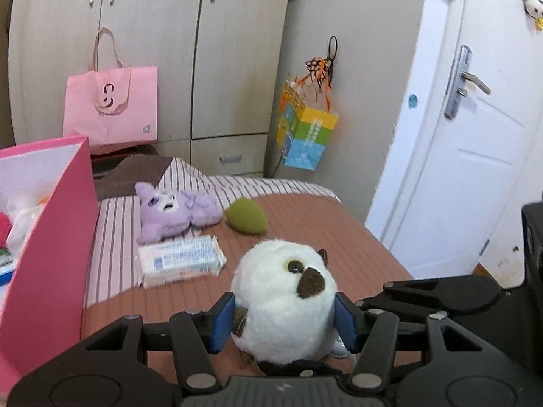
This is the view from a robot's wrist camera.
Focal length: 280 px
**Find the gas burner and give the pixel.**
I'd need a view that shows the gas burner, and this one doesn't.

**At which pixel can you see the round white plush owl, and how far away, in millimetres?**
(279, 303), 134 mm

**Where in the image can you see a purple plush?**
(177, 214)

